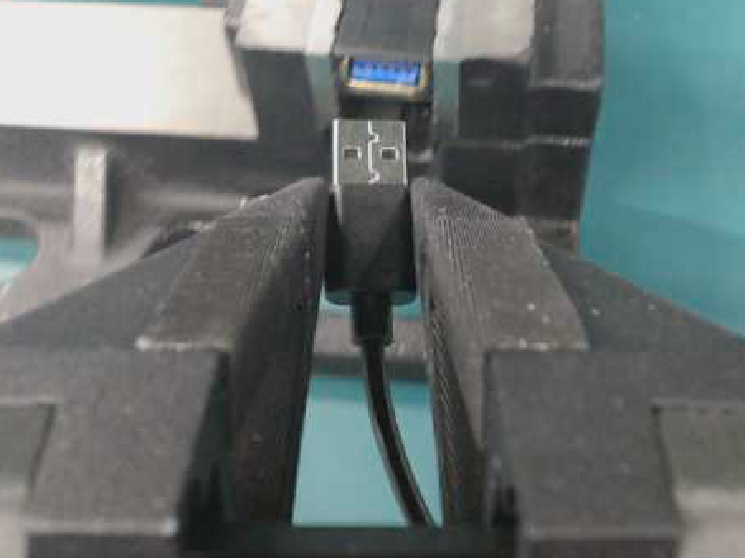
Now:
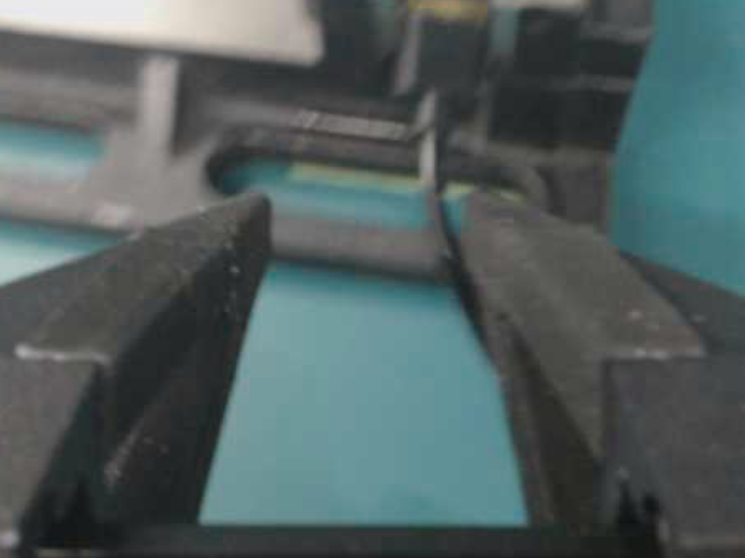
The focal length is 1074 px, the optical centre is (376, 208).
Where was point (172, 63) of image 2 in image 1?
[102, 154]
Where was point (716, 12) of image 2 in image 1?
[676, 63]
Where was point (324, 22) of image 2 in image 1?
[255, 95]
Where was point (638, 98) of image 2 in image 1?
[597, 158]
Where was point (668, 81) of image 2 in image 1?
[631, 136]
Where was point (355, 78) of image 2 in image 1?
[298, 152]
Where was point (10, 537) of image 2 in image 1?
on the gripper
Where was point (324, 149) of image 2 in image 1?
hidden
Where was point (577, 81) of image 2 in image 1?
[531, 139]
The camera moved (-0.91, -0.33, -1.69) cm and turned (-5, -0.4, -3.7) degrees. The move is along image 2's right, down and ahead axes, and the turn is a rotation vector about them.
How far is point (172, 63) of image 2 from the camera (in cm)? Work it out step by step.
In image 1: (102, 154)
Lens distortion: small
With the camera's turn undone = (102, 154) rotated by (5, 0.4, 3.7) degrees = (115, 42)
Shift in x = 115 - 172 = -57 px
Pixels from centre = 115 - 376 = -261 px
Depth = (focal length · move right - pixels from centre · move ahead) / shift = (1074 · (-0.91) - (-261) · (-1.69)) / (-57) = (-977.34 - 441.09) / (-57) = -1418.43 / (-57) = 24.9 cm
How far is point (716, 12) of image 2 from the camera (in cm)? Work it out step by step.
In image 1: (676, 63)
Lens distortion: small
With the camera's turn undone = (676, 63) rotated by (5, 0.4, 3.7) degrees = (701, -14)
Shift in y = -14 - 12 = -26 px
Pixels from centre = -14 - 208 = -222 px
Depth = (focal length · move down - pixels from centre · move ahead) / shift = (1074 · (-0.33) - (-222) · (-1.69)) / (-26) = (-354.42 - 375.18) / (-26) = -729.6 / (-26) = 28.1 cm
